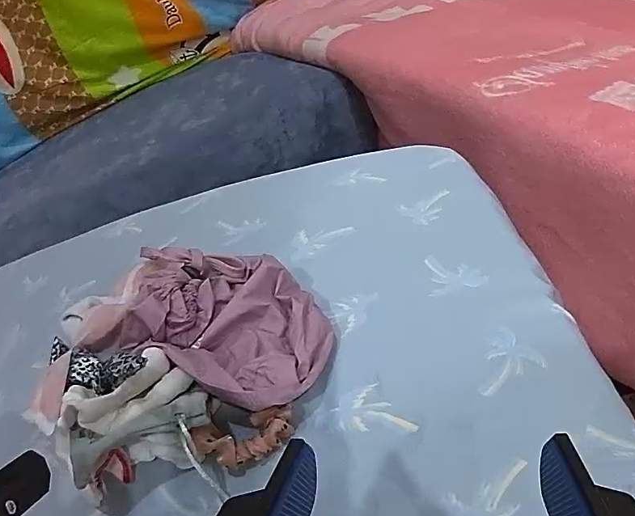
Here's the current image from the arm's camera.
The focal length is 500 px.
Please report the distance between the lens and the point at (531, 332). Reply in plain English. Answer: The point at (531, 332) sits 11.5 in from the camera.
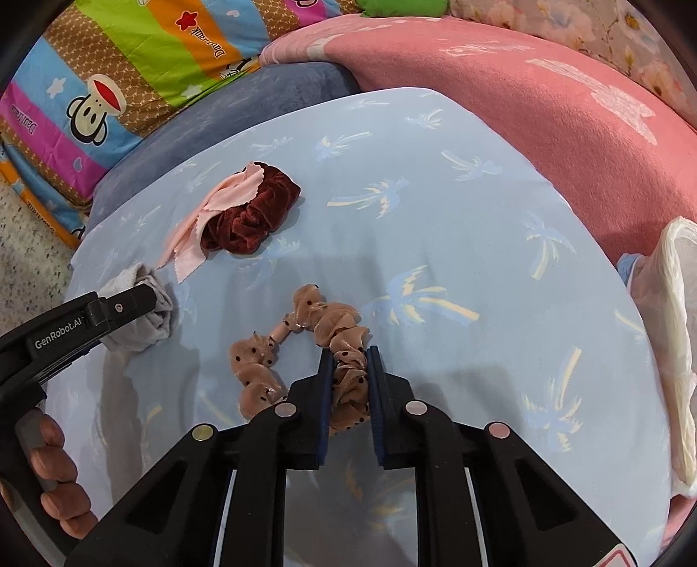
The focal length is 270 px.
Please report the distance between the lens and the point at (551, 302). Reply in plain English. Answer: The point at (551, 302) sits 4.6 in from the camera.
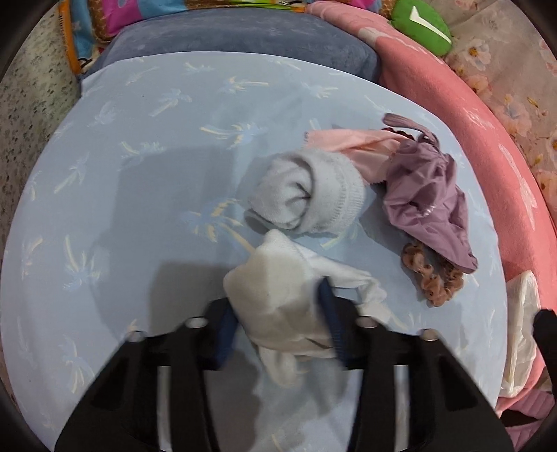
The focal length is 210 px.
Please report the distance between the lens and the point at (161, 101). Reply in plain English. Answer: The point at (161, 101) sits 6.7 in from the camera.
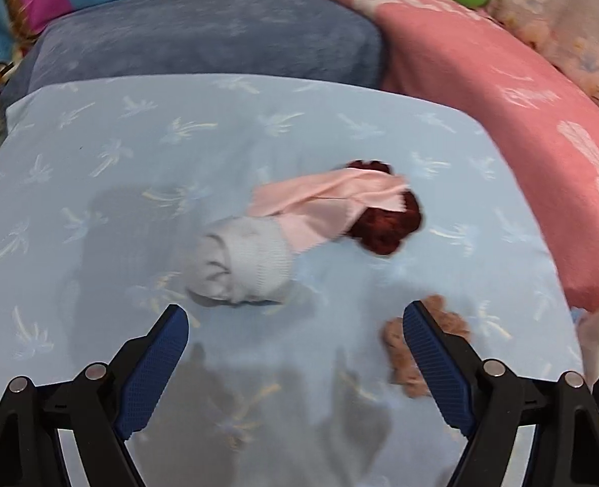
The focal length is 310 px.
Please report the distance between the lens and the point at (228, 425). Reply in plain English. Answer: The point at (228, 425) sits 6.4 in from the camera.
